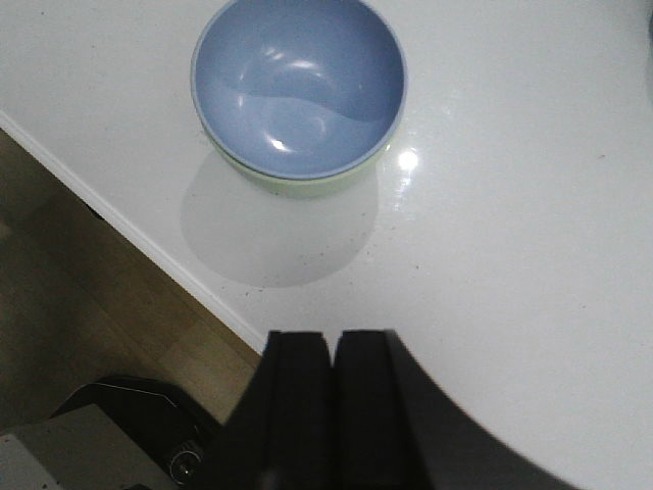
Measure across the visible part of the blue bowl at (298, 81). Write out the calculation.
Physical size ≈ 13.1 cm
Edge pixels: (192, 89), (404, 89)
Size in the image = 404 - 192 = 212 px
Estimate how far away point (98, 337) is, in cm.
109.7
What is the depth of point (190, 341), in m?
1.092
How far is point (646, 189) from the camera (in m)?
0.365
